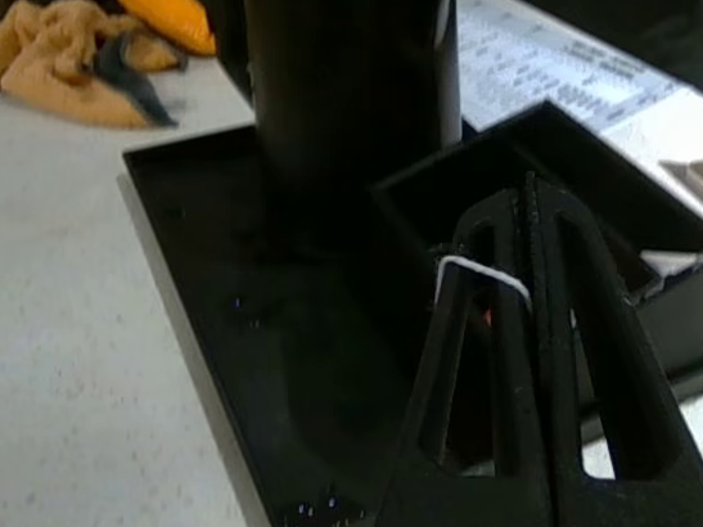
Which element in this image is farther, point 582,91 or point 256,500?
point 582,91

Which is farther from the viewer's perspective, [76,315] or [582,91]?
[582,91]

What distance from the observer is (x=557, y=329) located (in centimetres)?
9.5

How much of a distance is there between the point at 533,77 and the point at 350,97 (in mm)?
303

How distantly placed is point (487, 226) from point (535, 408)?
33 millimetres

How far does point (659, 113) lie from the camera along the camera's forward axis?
0.643m

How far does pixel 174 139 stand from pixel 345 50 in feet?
0.917

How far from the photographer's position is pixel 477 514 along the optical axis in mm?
76

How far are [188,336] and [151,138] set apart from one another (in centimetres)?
25.1

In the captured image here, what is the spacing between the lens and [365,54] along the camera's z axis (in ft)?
1.457

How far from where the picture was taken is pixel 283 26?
0.447m

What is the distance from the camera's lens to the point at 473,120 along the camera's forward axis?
0.651 m

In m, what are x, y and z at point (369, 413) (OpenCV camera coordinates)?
(0.010, 0.075, 0.420)

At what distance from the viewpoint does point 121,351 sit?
0.485 m

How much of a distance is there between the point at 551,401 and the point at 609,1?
863 mm

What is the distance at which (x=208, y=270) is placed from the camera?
0.532m

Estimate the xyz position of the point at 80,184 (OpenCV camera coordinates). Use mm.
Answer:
(-197, -59, 638)

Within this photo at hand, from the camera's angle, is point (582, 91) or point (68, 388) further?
point (582, 91)

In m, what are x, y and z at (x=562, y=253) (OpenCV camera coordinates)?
(0.029, -0.001, 0.110)

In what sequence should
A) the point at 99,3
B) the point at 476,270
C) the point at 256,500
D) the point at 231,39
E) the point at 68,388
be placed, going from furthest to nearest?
1. the point at 99,3
2. the point at 231,39
3. the point at 68,388
4. the point at 256,500
5. the point at 476,270

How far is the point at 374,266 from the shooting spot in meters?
0.477

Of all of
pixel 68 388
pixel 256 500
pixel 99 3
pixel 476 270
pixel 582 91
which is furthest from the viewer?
pixel 99 3

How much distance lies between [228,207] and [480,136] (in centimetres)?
19.6
